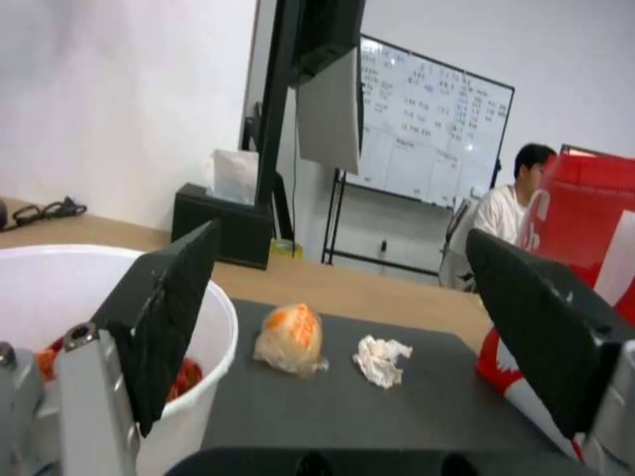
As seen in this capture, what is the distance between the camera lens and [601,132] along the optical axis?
10.882 feet

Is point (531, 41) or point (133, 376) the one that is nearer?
point (133, 376)

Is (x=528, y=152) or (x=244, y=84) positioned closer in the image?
(x=244, y=84)

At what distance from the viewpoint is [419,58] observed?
2909 millimetres

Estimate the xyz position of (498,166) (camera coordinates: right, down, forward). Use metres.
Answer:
(1.827, -0.557, 3.219)

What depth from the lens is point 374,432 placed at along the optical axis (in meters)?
0.357

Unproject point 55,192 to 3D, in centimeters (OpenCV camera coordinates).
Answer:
(-56.6, -7.7, 69.1)

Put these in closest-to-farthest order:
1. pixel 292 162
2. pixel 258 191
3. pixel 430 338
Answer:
pixel 430 338 → pixel 258 191 → pixel 292 162

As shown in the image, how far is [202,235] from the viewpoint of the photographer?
0.109 metres

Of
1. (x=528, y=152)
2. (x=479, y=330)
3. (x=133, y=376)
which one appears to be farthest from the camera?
(x=528, y=152)

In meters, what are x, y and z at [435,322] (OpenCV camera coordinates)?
(0.254, 0.132, 0.687)

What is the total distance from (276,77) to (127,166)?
1.327ft

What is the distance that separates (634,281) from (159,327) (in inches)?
15.92

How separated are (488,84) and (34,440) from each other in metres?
3.603

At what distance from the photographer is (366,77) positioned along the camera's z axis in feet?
9.431

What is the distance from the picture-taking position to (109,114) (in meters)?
0.687

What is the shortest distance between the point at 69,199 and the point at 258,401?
0.583m

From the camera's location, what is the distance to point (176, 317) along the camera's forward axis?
9.3 centimetres

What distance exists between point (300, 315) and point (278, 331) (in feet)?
0.113

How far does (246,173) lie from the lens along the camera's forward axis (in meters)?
0.654

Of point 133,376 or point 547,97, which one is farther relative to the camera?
point 547,97

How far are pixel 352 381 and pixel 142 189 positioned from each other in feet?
1.894

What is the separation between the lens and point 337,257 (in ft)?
11.010
